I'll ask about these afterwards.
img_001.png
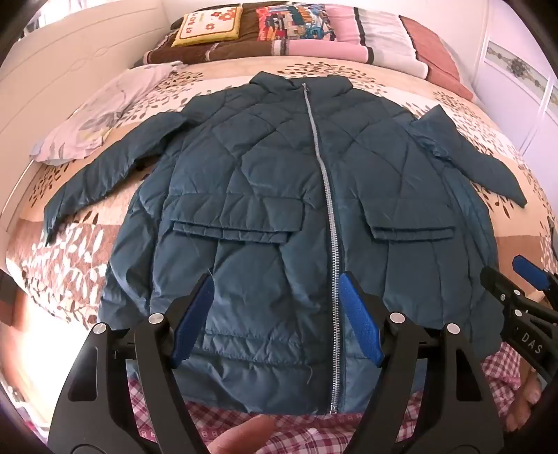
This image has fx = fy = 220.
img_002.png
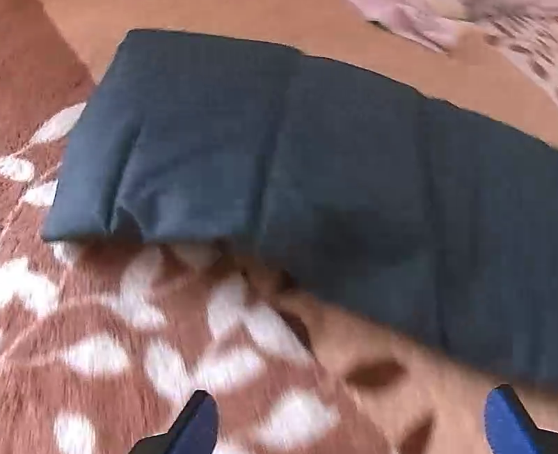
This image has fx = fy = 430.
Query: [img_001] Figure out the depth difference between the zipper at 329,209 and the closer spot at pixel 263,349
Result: Along the depth axis, the zipper at 329,209 lies beyond the spot at pixel 263,349 by 6.9 cm.
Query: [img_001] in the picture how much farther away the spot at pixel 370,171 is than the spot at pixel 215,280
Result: The offset in depth of the spot at pixel 370,171 relative to the spot at pixel 215,280 is 6.1 cm.
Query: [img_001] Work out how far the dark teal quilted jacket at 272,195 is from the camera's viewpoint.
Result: The dark teal quilted jacket at 272,195 sits 24.0 cm from the camera.
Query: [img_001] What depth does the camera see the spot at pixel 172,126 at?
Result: Measured from the camera, the spot at pixel 172,126 is 30.8 cm away.
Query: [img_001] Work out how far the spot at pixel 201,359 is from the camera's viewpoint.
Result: The photo places the spot at pixel 201,359 at a depth of 15.3 cm.
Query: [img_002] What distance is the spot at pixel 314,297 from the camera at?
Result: From the lens, the spot at pixel 314,297 is about 17.5 cm away.
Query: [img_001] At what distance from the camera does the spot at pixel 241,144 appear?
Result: Measured from the camera, the spot at pixel 241,144 is 28.5 cm away.
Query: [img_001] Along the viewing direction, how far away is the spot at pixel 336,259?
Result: The range from the camera to the spot at pixel 336,259 is 19.4 cm.
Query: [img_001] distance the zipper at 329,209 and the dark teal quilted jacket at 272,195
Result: Measured point to point, the zipper at 329,209 and the dark teal quilted jacket at 272,195 are 6.6 cm apart.
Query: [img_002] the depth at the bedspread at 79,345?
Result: By my estimate, the bedspread at 79,345 is 15.1 cm from the camera.
